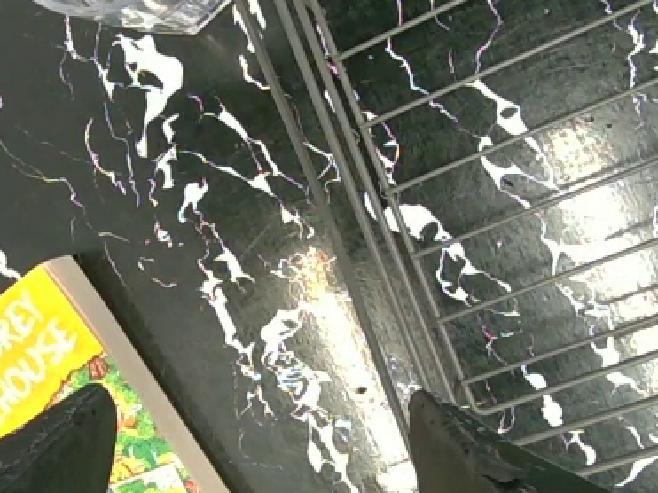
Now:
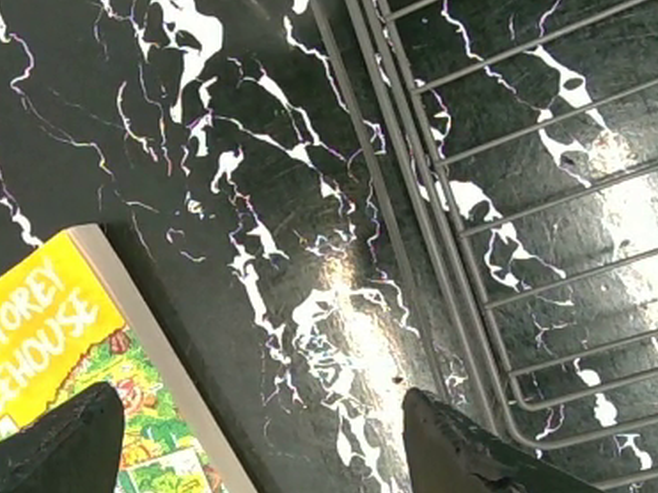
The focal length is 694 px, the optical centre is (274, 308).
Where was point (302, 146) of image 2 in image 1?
[262, 176]
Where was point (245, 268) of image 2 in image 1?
[214, 292]
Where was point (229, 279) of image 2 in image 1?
[199, 303]
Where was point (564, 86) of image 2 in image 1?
[501, 114]
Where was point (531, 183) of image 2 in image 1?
[475, 204]
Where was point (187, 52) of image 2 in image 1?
[149, 90]
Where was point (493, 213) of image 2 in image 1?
[442, 233]
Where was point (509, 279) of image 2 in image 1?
[460, 293]
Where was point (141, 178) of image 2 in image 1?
[111, 210]
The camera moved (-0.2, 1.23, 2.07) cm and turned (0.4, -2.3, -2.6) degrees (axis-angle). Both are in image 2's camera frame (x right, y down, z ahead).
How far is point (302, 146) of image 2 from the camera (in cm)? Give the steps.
Match in image 1: (262, 176)
Lens distortion: small
Corrected for the turn = (262, 176) rotated by (-0.4, 2.3, 2.6) degrees = (296, 181)
Shift in y = 181 - 146 = 35 px
Pixels from centre = 181 - 308 = -127 px
Depth = (focal length × move down - pixels from centre × move ahead) / shift = (694 × 1.23 - (-127) × 2.07) / 35 = (853.62 - (-262.89)) / 35 = 1116.51 / 35 = 31.9 cm
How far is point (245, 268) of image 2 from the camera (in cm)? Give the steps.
Match in image 1: (214, 292)
Lens distortion: small
Corrected for the turn = (214, 292) rotated by (-0.4, 2.3, 2.6) degrees = (243, 295)
Shift in y = 295 - 268 = 27 px
Pixels from centre = 295 - 308 = -13 px
Depth = (focal length × move down - pixels from centre × move ahead) / shift = (694 × 1.23 - (-13) × 2.07) / 27 = (853.62 - (-26.91)) / 27 = 880.53 / 27 = 32.6 cm
